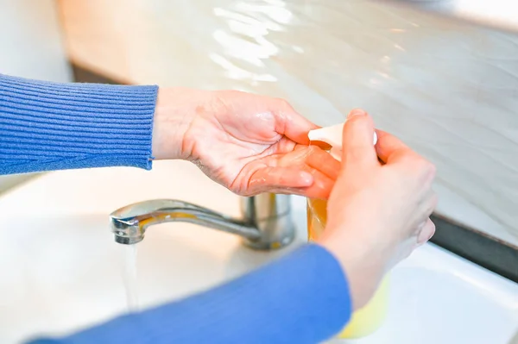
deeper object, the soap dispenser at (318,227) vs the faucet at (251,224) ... the faucet
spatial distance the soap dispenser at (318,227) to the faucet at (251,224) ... 15 cm
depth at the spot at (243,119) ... 75 cm
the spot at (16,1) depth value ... 100 cm
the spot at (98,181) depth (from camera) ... 98 cm
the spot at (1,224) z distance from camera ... 93 cm
